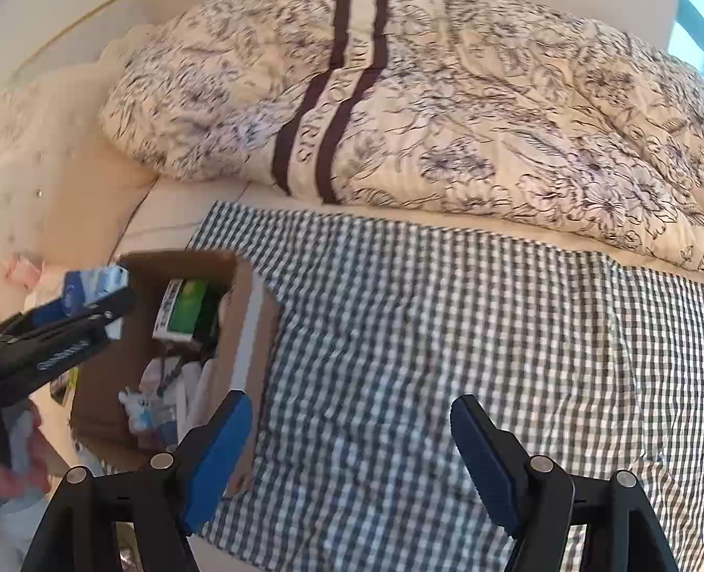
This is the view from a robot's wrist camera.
Question: Who's farther from the camera here, the crumpled floral quilt at <458, 99> or the bed at <184, 220>?
A. the crumpled floral quilt
B. the bed
Answer: B. the bed

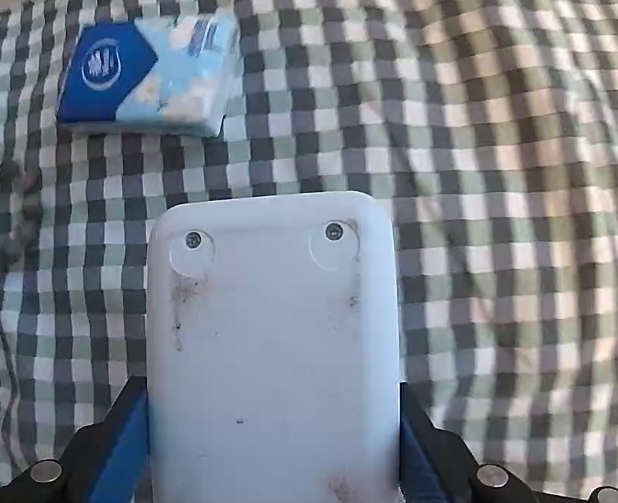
Question: Who's farther from the camera here, the white rounded plastic box at <270, 386> or the cloth at <554, 222>?
A. the white rounded plastic box
B. the cloth
Answer: B. the cloth

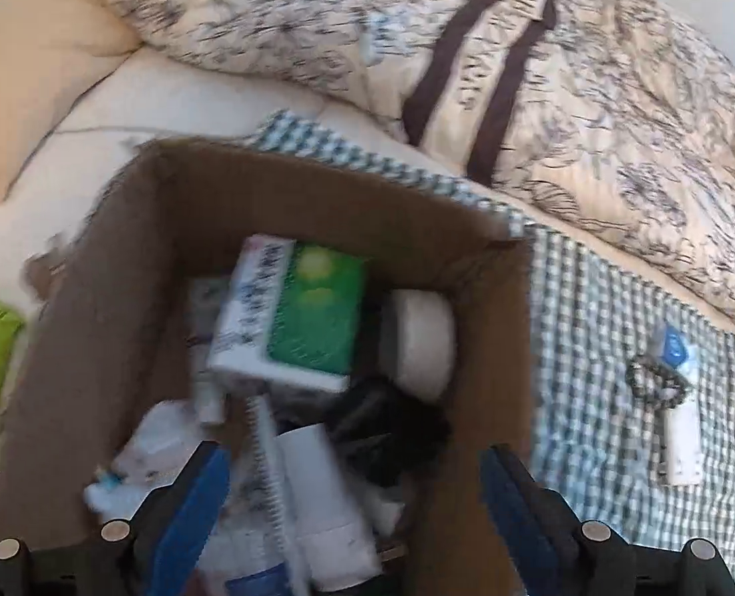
Question: Who's farther from the camera here, the cardboard box at <117, 312> or the surface at <119, 88>?
A. the surface at <119, 88>
B. the cardboard box at <117, 312>
Answer: A. the surface at <119, 88>

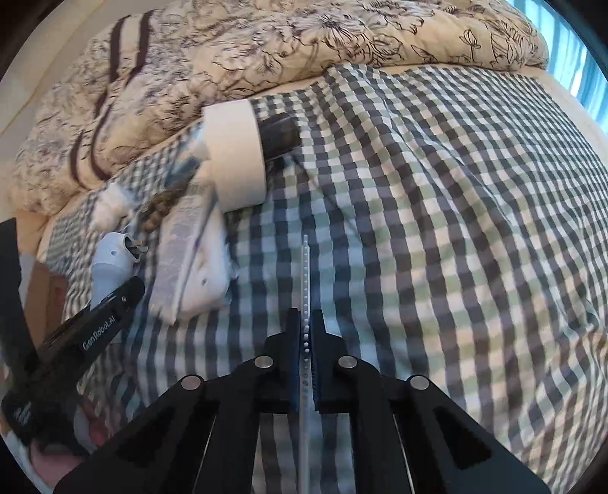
Question: Who's farther from the camera here, the surface at <353, 349> or the surface at <121, 211>?
A. the surface at <121, 211>
B. the surface at <353, 349>
Answer: A. the surface at <121, 211>

